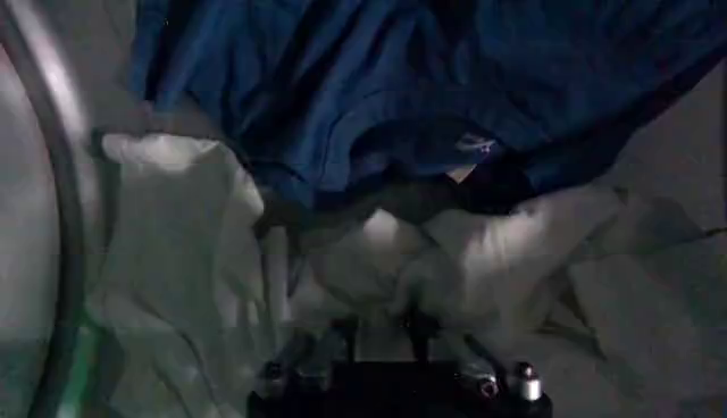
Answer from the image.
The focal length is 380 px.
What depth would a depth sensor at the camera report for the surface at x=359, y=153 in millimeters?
163
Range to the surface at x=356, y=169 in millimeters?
164
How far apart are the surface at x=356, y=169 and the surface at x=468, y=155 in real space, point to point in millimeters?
48
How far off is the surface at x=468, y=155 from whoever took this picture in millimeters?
158
